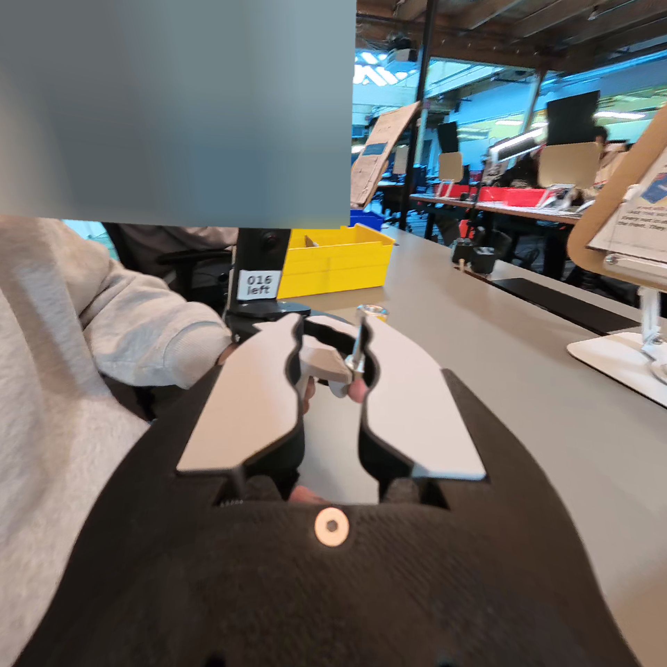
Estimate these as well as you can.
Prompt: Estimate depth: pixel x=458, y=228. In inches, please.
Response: 138.8 in

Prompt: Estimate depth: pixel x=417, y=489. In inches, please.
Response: 2.5 in

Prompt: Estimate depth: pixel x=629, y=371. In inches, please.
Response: 14.4 in

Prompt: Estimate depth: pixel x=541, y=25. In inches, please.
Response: 192.6 in

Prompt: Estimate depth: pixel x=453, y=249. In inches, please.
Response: 31.2 in

